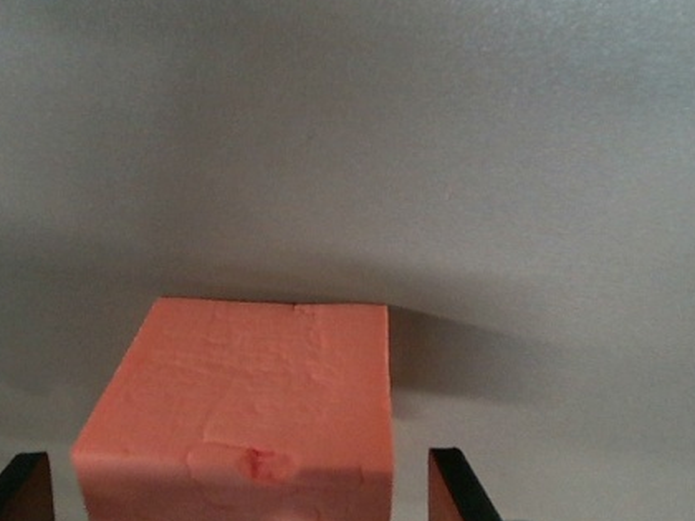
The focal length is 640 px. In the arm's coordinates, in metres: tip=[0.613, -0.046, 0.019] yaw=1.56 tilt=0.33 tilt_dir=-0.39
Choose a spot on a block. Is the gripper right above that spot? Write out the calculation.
Block: at (234, 450)
Going straight down, the gripper lands at: (241, 462)
Gap right in the picture ≈ 0.005 m
Gap up in the picture ≈ 0.032 m
Picture right, in the arm's axes = (cos(yaw), sin(yaw)) = (cos(1.56), sin(1.56)) = (0.011, 1.000)
Picture up, in the arm's axes = (-sin(yaw), cos(yaw)) = (-1.000, 0.011)
Move = gap right × picture right + gap up × picture up = 0.005 × (0.011, 1.000) + 0.032 × (-1.000, 0.011) = (-0.032, 0.005) m
New position = tip + move = (0.613, -0.046) + (-0.032, 0.005) = (0.581, -0.041) m
Length of the move = √((-0.032)² + 0.005²) = 0.032 m
Lined up (within 0.02 m)? 0.032 ≥ 0.02, so no
